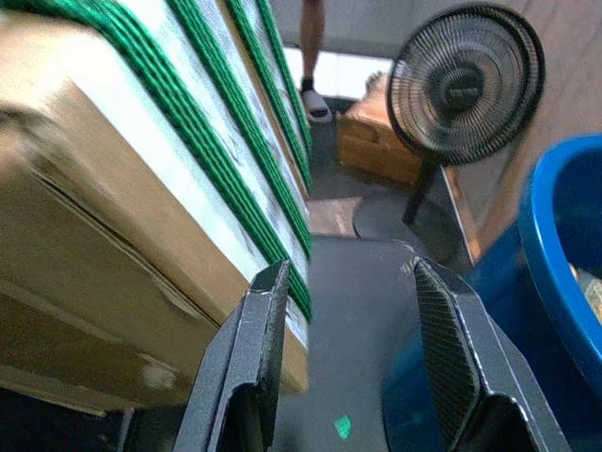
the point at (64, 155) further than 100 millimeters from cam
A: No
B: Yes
A
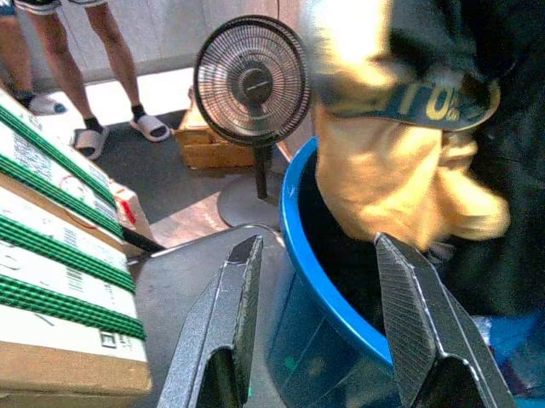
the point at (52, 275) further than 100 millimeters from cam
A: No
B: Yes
B
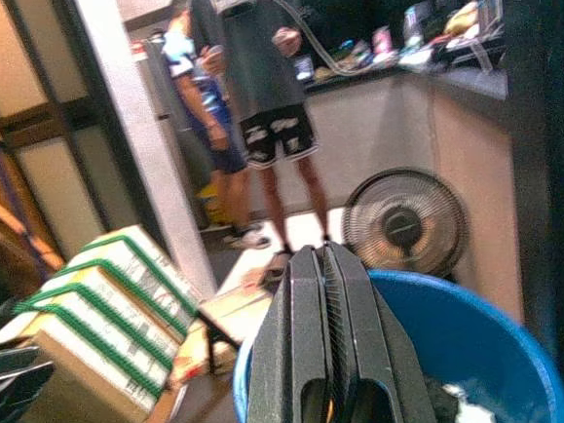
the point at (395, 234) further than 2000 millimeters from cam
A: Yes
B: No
B
